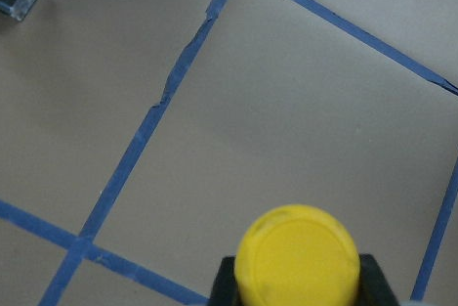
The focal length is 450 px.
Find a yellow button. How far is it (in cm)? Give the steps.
Position in the image: (297, 258)
Edge pixels: (234, 273), (358, 273)
Apparent size = 358 - 234 = 124 px
Physical size: about 3.9 cm
Distance from the camera = focal length * physical size / apparent size = 450 * 3.9 / 124 = 14.2 cm
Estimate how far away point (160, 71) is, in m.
0.332
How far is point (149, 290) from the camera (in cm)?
30.5
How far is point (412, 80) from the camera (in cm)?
39.0
